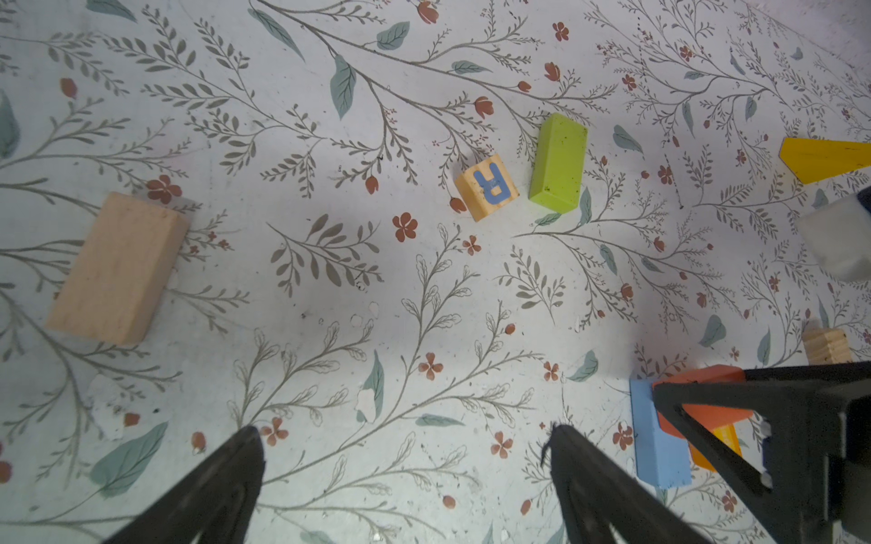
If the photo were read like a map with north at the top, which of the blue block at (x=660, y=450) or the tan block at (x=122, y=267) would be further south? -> The blue block
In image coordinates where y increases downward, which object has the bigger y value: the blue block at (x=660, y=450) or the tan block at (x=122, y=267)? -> The blue block
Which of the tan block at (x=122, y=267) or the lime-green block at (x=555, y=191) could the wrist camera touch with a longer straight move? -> The lime-green block
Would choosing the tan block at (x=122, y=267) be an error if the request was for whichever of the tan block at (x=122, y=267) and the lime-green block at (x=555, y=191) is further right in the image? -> Yes
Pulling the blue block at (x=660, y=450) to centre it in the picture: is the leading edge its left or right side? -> Left
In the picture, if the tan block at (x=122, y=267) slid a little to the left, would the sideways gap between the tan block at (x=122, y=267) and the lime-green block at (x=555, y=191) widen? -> Yes
